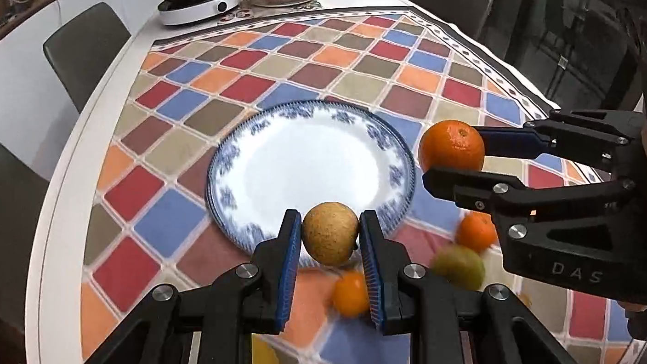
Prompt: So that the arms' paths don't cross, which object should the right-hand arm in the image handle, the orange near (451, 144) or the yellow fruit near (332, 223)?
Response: The orange

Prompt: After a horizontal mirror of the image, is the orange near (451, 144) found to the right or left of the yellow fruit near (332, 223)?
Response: Left

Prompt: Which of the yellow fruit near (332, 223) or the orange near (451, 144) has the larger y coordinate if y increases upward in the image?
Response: The orange

